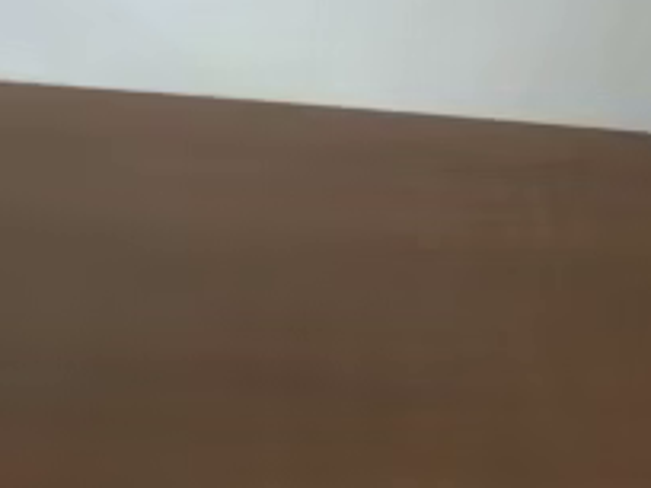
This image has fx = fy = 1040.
From the camera's point of view, which is nearer: the point at (588, 256) or the point at (502, 167)?
A) the point at (588, 256) B) the point at (502, 167)
Answer: A)
At what distance from the camera does the point at (579, 419) appear?
A) 38.4 cm B) 23.1 cm
Answer: A)
depth of the point at (27, 180)
A) 24.3 cm B) 11.4 cm C) 51.9 cm D) 111.1 cm
Answer: C)
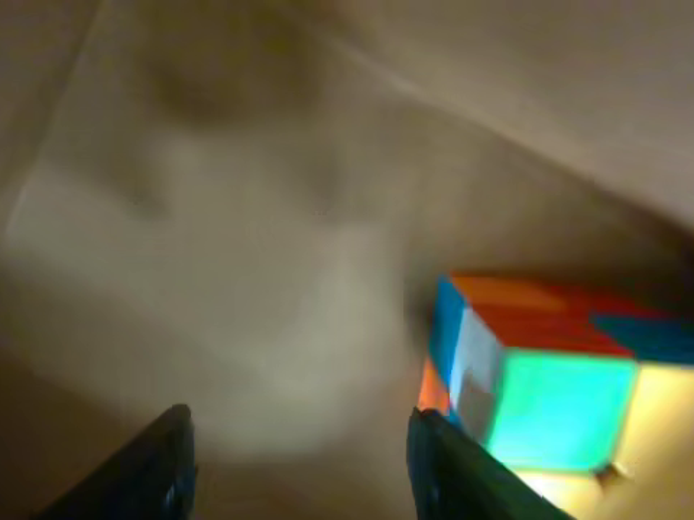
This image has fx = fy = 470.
From the camera's point of view, which is nearer: the point at (146, 191) or the point at (528, 345)?
A) the point at (528, 345) B) the point at (146, 191)
Answer: A)
At what distance from the camera does the point at (109, 487) appear?
A) 12.1 cm B) 5.8 cm C) 4.0 cm D) 8.4 cm
Answer: B)
depth of the point at (551, 120)
A) 7.6 cm B) 13.0 cm
Answer: B)
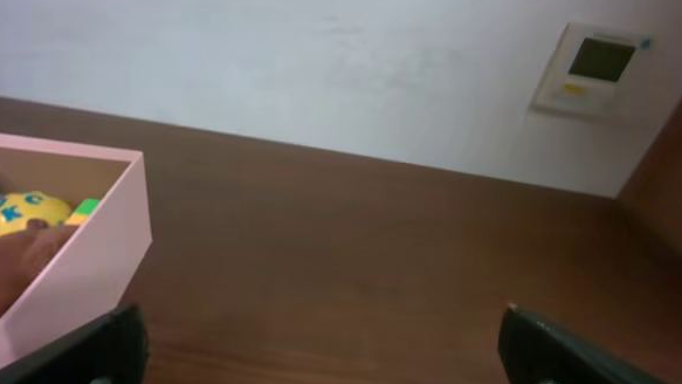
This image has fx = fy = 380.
From the camera's point of view, which is nearer: the point at (206, 115) or the point at (13, 186)?
A) the point at (206, 115) B) the point at (13, 186)
Answer: B)
At what distance from the camera does the point at (608, 11) appear?
A) 94.0 cm B) 52.8 cm C) 29.6 cm
Answer: B)
depth of the point at (348, 111)
A) 124.5 cm B) 61.2 cm
Answer: B)
